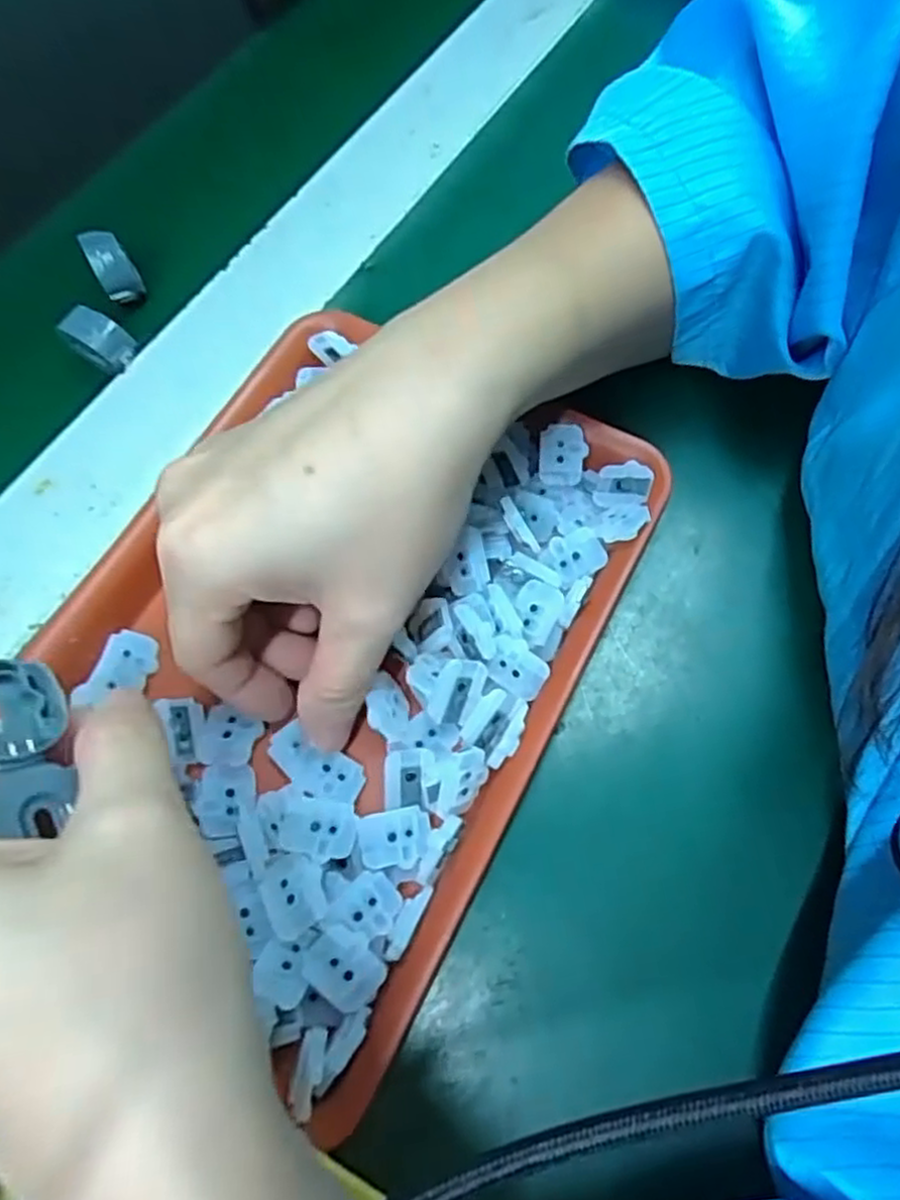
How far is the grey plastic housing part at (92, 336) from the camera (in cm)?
29.8
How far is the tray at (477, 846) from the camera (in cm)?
24.9
